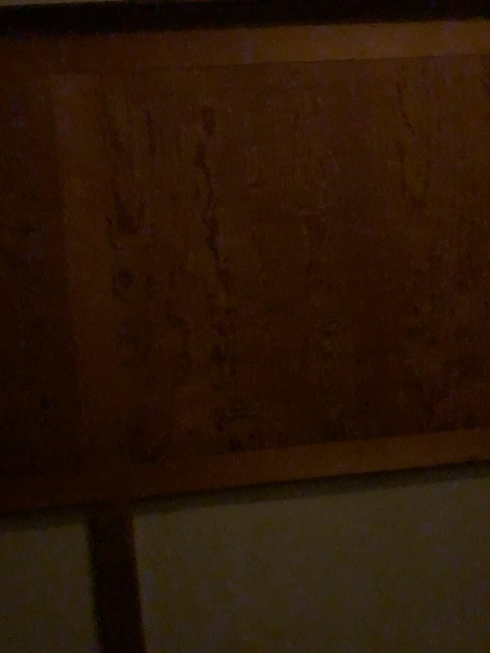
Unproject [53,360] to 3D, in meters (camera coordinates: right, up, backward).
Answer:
(-0.53, -0.11, -1.52)

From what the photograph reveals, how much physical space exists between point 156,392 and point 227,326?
28cm

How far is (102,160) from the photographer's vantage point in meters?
1.52

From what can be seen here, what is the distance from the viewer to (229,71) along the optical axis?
156 cm

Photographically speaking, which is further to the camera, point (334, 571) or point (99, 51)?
point (334, 571)

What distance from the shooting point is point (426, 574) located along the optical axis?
1.69 m

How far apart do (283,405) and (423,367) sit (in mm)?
441

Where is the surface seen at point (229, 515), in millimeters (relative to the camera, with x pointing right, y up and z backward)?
(-42, -579, -1620)

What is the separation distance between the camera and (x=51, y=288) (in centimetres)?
152

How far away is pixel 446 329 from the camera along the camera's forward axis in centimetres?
165

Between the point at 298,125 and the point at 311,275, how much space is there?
44cm

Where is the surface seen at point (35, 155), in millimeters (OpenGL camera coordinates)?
(-570, 448, -1500)

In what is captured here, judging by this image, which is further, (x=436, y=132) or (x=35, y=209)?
(x=436, y=132)

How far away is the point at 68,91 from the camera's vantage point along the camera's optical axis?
151cm

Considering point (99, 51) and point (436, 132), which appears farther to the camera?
point (436, 132)

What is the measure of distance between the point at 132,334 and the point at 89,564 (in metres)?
0.67

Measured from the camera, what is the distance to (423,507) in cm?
168

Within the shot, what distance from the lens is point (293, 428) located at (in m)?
1.61

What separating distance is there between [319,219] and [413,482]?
2.79 ft

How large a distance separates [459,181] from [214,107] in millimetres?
758

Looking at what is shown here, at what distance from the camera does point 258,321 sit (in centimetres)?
159
